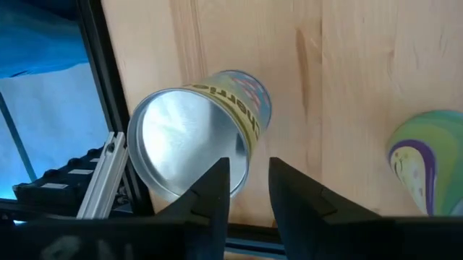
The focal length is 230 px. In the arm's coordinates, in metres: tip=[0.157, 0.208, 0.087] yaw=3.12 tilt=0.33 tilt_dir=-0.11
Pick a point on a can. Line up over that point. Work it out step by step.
Can: pixel (425, 145)
Going straight down, the gripper lands at: (280, 115)
Offset right in the image: about 0.092 m
Offset up in the image: about -0.002 m
Image right, in the arm's axes = (cos(yaw), sin(yaw)) = (cos(3.12), sin(3.12)) = (-1.000, 0.022)
Image up, in the arm's axes = (-sin(yaw), cos(yaw)) = (-0.022, -1.000)
Move = offset right * image right + offset up * image up = 0.092 * (-1.000, 0.022) + (-0.002) * (-0.022, -1.000) = (-0.092, 0.004) m
Target = tip + move = (0.157, 0.208) + (-0.092, 0.004) = (0.065, 0.212) m
Length of the move = sqrt((-0.092)^2 + 0.004^2) = 0.092 m
Already lined up (within 0.02 m)? 0.092 >= 0.02, so no
